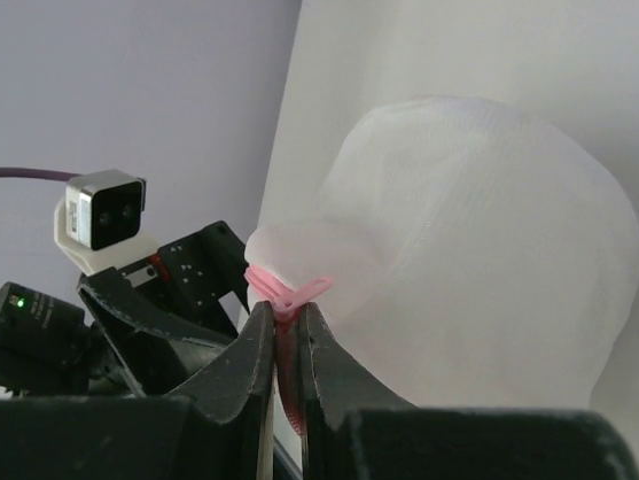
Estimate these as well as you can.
Question: What's the camera depth reading for the spot at pixel (28, 74)? (Unit: cm) Roughly is fine.
Answer: 66

Question: What's the camera depth reading for the spot at pixel (87, 132)? (Unit: cm) Roughly is fine.
Answer: 70

Question: What's the camera depth reading for the spot at pixel (160, 368)? (Unit: cm) Roughly is fine.
Answer: 24

